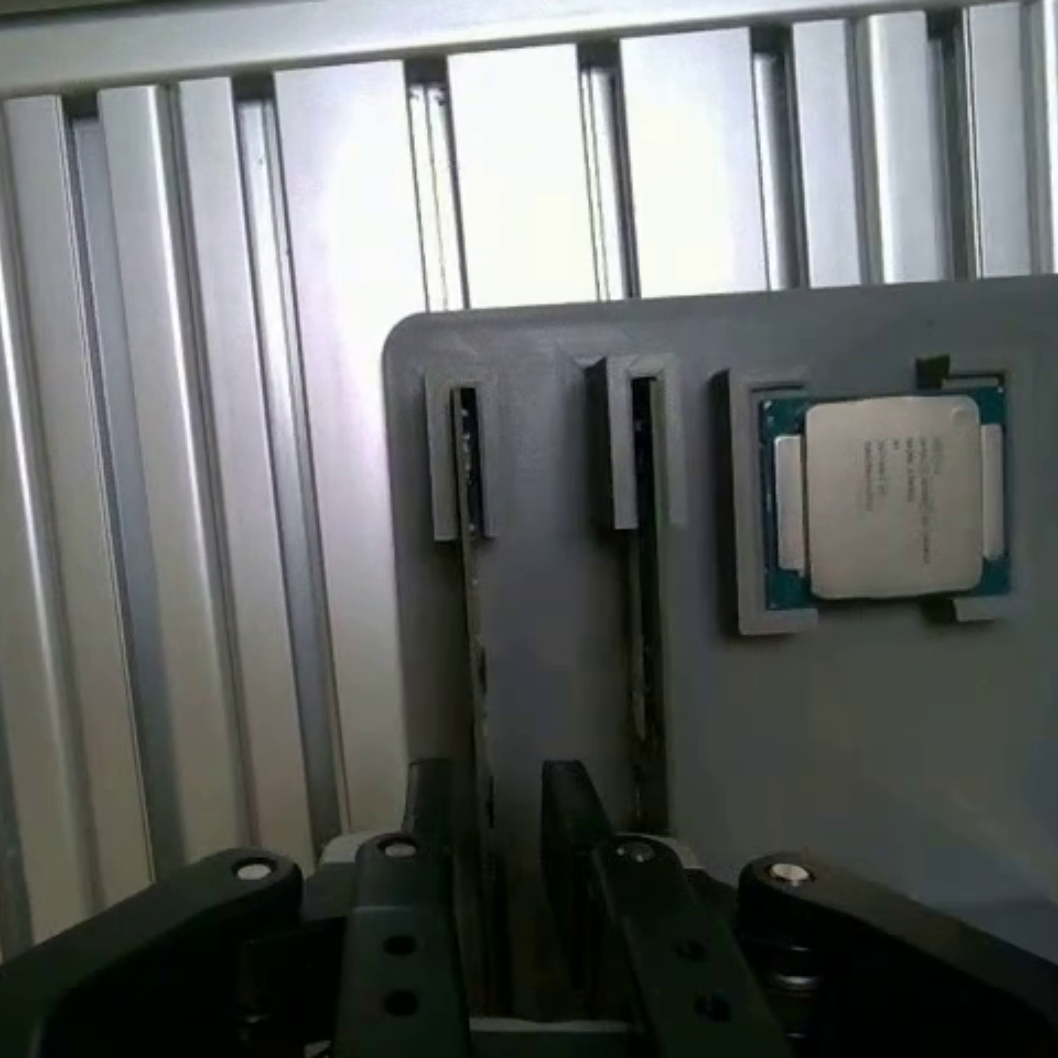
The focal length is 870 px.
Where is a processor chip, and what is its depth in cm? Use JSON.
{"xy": [893, 463], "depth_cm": 18.1}
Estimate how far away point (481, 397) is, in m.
0.169
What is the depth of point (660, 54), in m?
0.197
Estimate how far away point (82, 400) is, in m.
0.202
